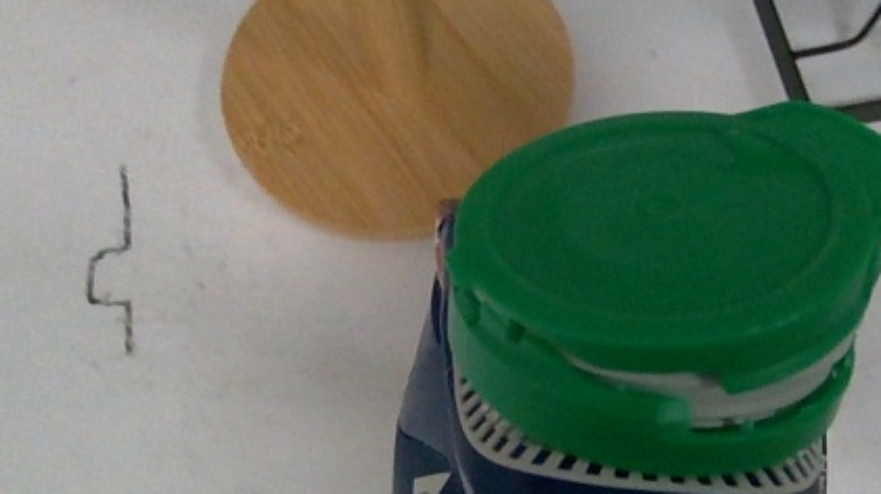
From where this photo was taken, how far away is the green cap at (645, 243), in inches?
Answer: 2.6 in.
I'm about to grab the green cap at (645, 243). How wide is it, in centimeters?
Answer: 3.4 cm.
